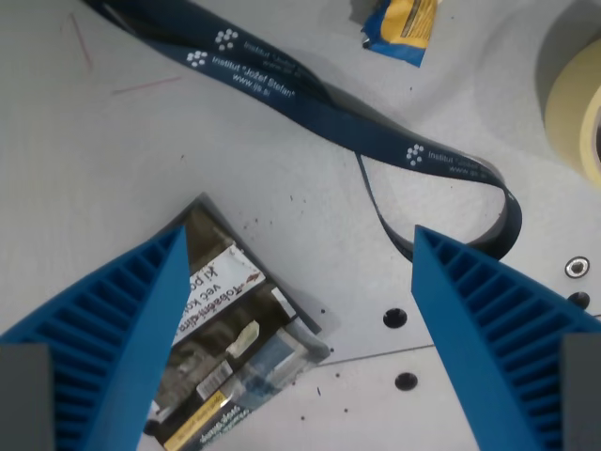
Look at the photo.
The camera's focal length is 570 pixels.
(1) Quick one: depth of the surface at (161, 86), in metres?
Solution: About 0.350 m.
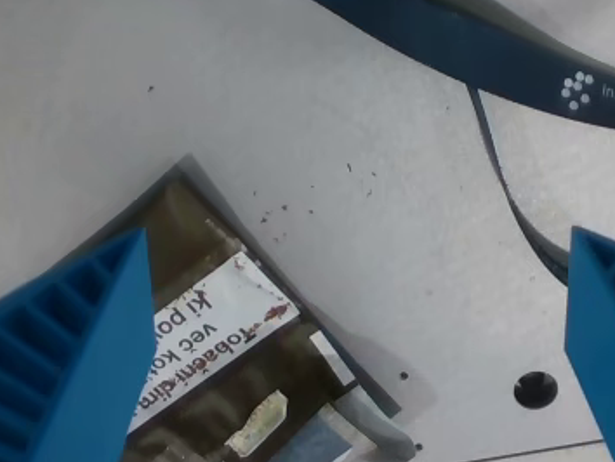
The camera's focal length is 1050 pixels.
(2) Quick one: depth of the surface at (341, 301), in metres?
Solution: About 0.410 m.
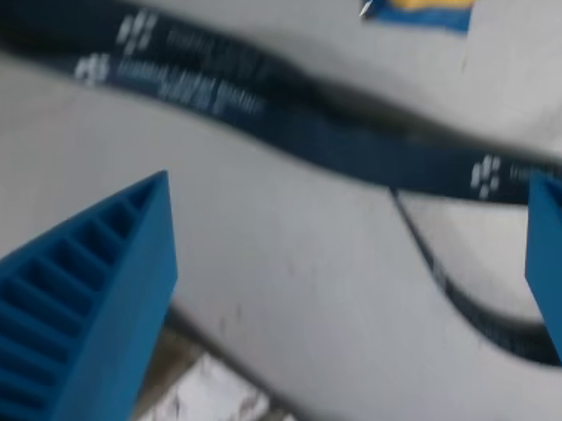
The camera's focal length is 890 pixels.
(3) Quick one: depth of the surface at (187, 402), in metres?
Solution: About 0.381 m.
